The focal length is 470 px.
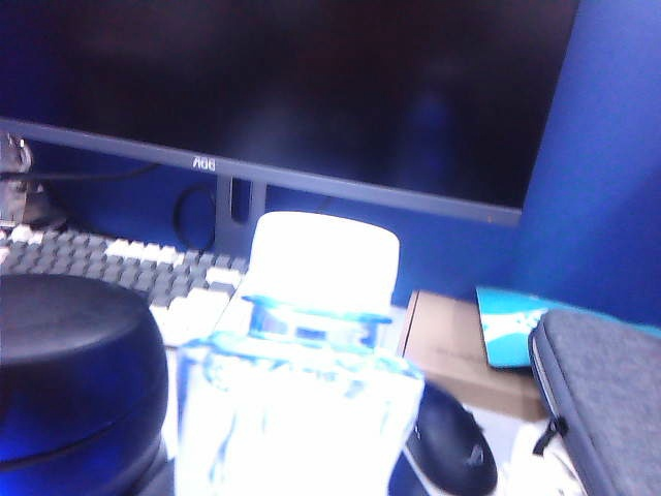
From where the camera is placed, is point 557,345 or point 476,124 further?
point 476,124

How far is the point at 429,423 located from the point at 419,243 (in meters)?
0.26

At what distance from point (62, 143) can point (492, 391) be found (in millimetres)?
501

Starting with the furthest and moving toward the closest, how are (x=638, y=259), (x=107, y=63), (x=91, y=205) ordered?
1. (x=91, y=205)
2. (x=638, y=259)
3. (x=107, y=63)

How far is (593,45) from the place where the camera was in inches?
18.40

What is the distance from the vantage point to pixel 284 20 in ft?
1.35

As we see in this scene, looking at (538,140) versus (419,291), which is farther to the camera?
(419,291)

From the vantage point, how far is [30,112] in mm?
496

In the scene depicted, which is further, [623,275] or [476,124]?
[623,275]

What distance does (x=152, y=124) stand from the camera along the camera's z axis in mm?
472

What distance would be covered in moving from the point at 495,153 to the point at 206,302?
31.2 cm

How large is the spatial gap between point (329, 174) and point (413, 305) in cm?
20.8

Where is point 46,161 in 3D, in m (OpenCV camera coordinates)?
(-0.404, -0.118, 0.659)

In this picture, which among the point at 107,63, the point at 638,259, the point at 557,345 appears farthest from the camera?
the point at 638,259

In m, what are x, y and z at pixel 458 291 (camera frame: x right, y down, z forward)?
(0.154, 0.057, 0.594)

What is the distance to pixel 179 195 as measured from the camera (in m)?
0.65

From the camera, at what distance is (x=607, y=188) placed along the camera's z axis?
0.51 m

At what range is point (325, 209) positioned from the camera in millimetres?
587

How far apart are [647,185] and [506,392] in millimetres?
273

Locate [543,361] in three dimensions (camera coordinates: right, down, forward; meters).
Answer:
(0.150, 0.083, 0.342)

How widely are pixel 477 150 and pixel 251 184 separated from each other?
0.28 m

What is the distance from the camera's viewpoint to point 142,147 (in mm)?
481

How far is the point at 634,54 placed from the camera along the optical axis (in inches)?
18.20
